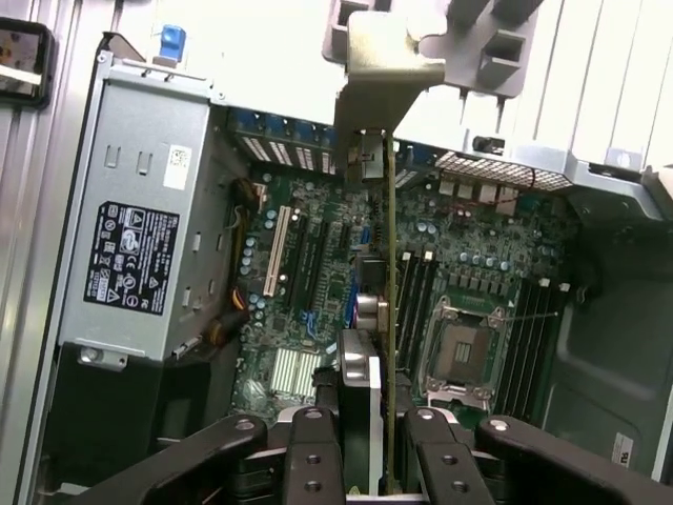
Query: Which has more distance from the camera: the spot at column 545, row 451 or the CPU socket at column 463, row 352? Answer in JSON.
Result: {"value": "CPU socket at column 463, row 352"}
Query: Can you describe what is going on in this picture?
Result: A black gripper is holding a circuit board, seen edge-on with a metal bracket at its far end, above an open computer case. Inside the case are a green motherboard with slots and a processor socket, and a metal box with a black label on the left. The case rests on a pale, ridged surface.
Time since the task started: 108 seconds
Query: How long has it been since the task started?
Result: It has been 108 seconds since the task started.
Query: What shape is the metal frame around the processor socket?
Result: It is roughly square.
Query: Estimate depth: the gpu at column 389, row 305. Measure in millimetres. A rough figure will do. Answer in JSON.
Result: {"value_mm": 129}
